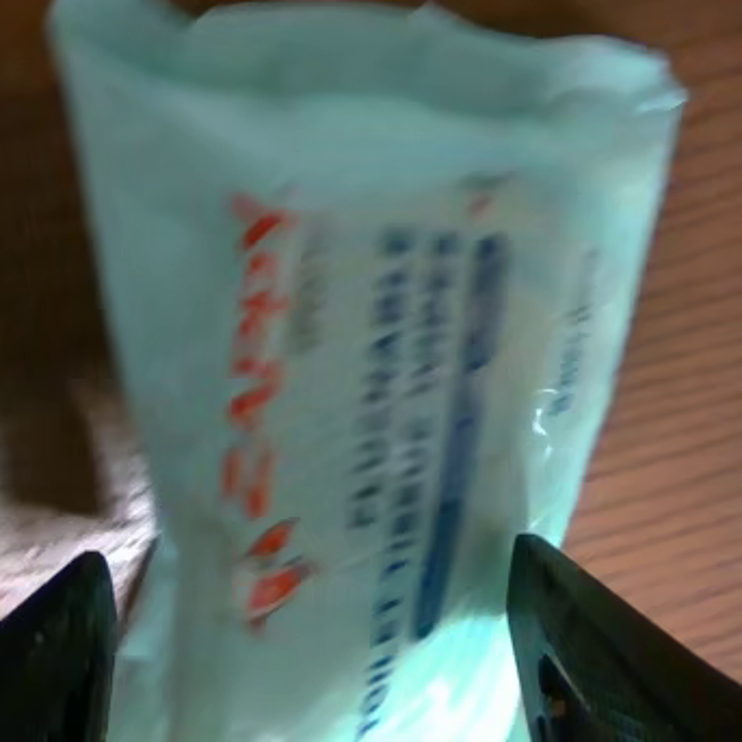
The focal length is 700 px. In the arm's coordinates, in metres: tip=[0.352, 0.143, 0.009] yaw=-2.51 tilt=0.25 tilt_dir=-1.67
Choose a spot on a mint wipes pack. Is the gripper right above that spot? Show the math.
Mint wipes pack: at (375, 169)
Going straight down, the gripper lands at: (292, 607)
Error right in the picture: about 0.011 m
Error up in the picture: about 0.057 m
Picture right, in the arm's axes = (cos(yaw), sin(yaw)) = (cos(-2.51), sin(-2.51)) = (-0.807, -0.590)
Picture up, in the arm's axes = (-sin(yaw), cos(yaw)) = (0.590, -0.807)
Move = error right * picture right + error up * picture up = 0.011 * (-0.807, -0.590) + 0.057 * (0.590, -0.807) = (0.025, -0.052) m
Target = tip + move = (0.352, 0.143) + (0.025, -0.052) = (0.377, 0.091) m
Length of the move = sqrt(0.025^2 + (-0.052)^2) = 0.058 m
Lined up (within 0.02 m)? 0.058 >= 0.02, so no
